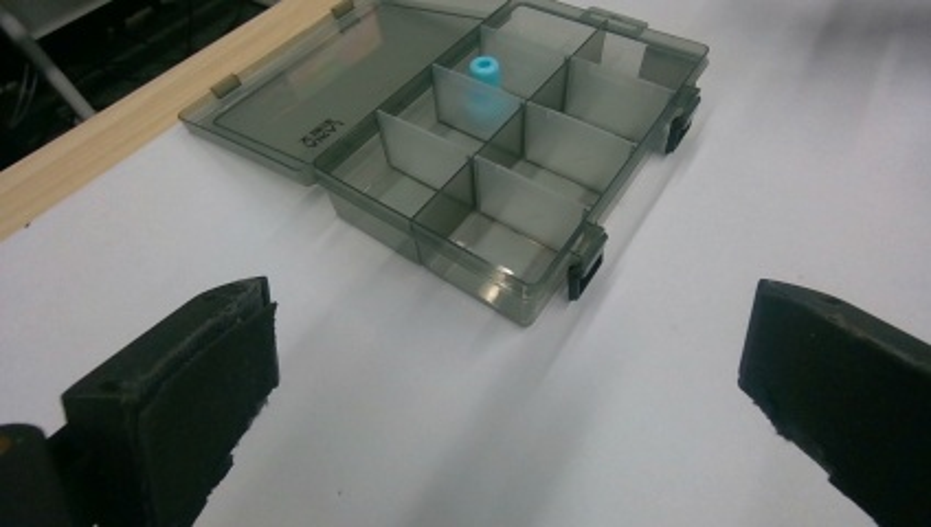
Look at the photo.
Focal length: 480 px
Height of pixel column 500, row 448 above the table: 0.0 centimetres
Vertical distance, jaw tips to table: 11.0 centimetres
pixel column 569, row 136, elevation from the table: 3.2 centimetres
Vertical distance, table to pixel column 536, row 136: 2.4 centimetres
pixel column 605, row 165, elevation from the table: 2.4 centimetres
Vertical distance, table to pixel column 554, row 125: 3.6 centimetres
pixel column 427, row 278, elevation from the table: 0.0 centimetres
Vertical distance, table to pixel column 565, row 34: 2.5 centimetres
